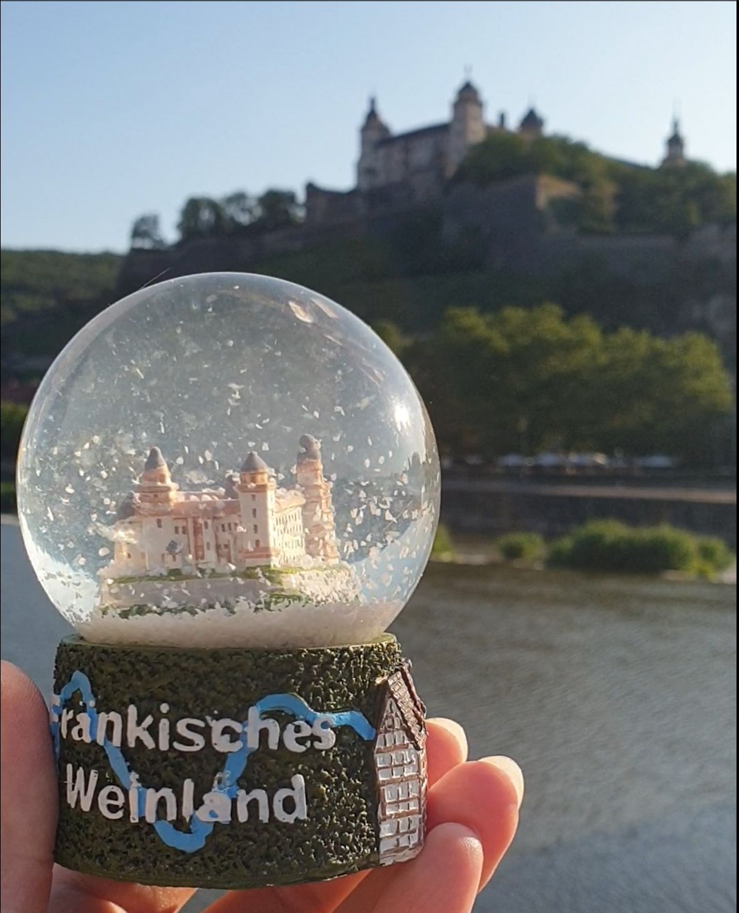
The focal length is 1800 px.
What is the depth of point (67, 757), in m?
0.249
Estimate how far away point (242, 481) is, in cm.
24.8
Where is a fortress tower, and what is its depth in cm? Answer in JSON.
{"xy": [316, 502], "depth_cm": 25.3}
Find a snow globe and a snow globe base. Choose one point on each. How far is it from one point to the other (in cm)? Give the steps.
Snow globe: at (232, 583), depth ≈ 24.6 cm
Snow globe base: at (237, 763), depth ≈ 24.4 cm
Difference in the image plane ≈ 2.4 cm
Depth difference = 24.6 − 24.4 = 0.2 cm
Distance = √(difference in the image plane² + depth difference²) = √(2.4² + 0.2²) = 2.4 cm
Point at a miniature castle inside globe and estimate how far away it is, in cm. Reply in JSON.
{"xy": [226, 542], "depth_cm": 24.8}
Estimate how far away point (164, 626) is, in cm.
24.8
